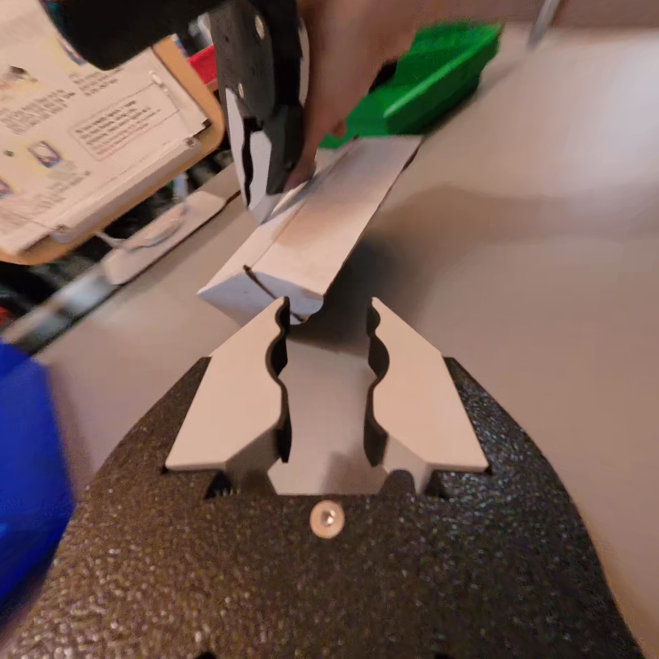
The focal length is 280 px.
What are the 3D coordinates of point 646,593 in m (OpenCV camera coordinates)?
(0.117, 0.098, 0.102)

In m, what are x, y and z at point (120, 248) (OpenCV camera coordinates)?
(-0.364, -0.142, 0.482)

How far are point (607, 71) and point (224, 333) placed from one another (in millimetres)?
501

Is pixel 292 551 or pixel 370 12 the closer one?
pixel 292 551

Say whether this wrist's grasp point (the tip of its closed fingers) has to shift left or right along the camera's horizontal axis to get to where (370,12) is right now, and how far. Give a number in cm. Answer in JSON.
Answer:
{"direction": "right", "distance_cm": 2.0}

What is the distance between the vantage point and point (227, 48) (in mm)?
163

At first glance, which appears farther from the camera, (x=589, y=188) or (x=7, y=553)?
(x=589, y=188)

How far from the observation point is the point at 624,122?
0.249m

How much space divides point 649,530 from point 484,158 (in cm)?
32.0

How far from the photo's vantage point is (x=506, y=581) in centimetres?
4.3

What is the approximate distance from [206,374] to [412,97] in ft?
1.307

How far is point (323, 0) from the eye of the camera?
0.450 ft

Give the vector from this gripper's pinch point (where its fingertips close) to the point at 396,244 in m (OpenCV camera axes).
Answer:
(0.064, -0.066, 0.110)

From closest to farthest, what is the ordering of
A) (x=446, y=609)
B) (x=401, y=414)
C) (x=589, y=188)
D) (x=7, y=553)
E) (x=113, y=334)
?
(x=446, y=609)
(x=401, y=414)
(x=7, y=553)
(x=589, y=188)
(x=113, y=334)

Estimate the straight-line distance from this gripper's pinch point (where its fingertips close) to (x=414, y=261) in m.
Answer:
0.125

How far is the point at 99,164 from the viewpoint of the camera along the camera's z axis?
0.343 meters

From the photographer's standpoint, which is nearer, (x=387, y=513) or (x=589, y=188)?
(x=387, y=513)

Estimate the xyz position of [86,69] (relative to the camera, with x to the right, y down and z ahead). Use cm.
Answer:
(-29.2, -31.2, 33.1)

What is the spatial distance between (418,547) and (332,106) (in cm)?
21.2

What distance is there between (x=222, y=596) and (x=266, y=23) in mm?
204

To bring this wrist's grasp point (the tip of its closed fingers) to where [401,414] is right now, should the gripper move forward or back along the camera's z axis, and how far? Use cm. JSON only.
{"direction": "back", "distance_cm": 7.8}

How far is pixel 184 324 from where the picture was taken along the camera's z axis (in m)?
0.310

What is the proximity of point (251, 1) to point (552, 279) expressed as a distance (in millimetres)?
230

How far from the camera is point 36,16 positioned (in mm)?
310

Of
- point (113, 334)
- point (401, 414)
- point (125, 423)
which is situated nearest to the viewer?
point (401, 414)

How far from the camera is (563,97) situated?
0.306 m

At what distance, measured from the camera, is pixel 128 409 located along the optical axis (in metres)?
0.259
